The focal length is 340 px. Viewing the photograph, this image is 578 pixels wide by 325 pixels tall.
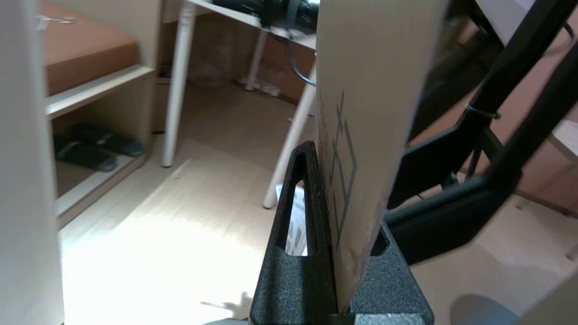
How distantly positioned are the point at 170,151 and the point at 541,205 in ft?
7.690

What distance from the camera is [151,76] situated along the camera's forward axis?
1192mm

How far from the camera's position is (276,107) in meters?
2.195

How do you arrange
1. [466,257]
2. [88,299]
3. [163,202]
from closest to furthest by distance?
[88,299] < [163,202] < [466,257]

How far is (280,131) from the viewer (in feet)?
6.483

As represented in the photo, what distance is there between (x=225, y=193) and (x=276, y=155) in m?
0.435

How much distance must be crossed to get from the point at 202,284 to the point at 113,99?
0.769 m

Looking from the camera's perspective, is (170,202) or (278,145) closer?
(170,202)

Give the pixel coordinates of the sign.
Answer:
(370,80)

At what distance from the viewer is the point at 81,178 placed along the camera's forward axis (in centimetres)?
114.9

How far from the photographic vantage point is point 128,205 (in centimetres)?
119.7

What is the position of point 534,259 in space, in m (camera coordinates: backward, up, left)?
(-1.731, -0.508, -1.278)

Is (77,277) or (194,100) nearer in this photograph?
(77,277)

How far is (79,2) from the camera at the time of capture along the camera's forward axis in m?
1.119

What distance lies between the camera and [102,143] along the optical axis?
1.274 metres

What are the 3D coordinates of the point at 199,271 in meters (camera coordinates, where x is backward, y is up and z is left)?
(-1.090, -0.358, 0.293)

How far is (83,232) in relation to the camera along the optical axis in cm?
105.5

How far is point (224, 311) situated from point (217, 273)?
0.444 feet
